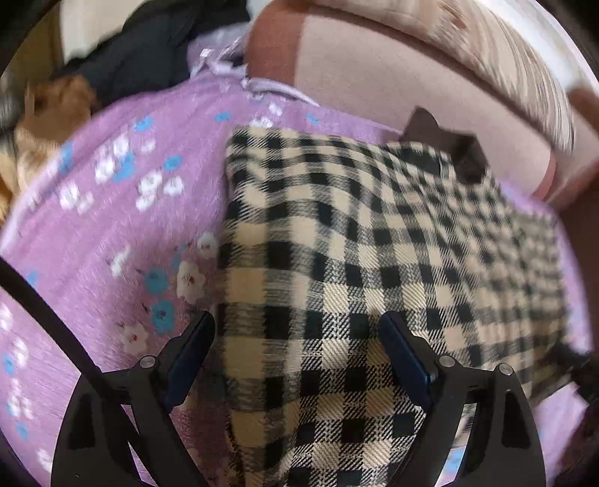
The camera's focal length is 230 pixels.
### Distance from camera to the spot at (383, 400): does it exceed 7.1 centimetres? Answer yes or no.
Yes.

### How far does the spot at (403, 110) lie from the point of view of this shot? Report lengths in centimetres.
Roughly 32.6 centimetres.

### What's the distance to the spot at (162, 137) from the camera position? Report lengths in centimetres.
Roughly 22.5 centimetres.

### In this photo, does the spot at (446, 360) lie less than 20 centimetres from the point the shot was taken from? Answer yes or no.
Yes.

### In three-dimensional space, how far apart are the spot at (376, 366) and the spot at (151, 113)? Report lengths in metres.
Roughly 0.374 metres.

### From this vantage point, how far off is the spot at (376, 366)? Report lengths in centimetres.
Roughly 10.5 centimetres.

